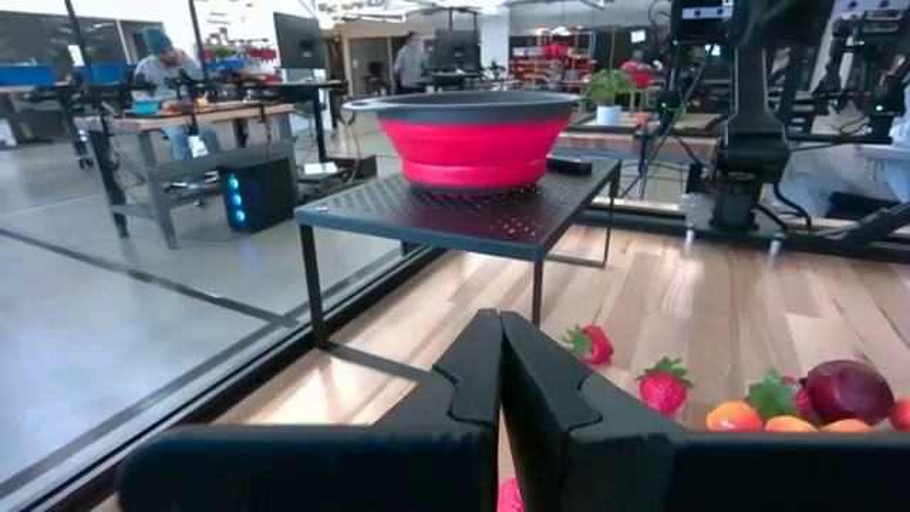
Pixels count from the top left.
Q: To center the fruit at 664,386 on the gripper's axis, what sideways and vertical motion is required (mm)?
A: 147 to the right and 154 down
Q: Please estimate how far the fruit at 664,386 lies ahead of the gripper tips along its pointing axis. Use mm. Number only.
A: 200
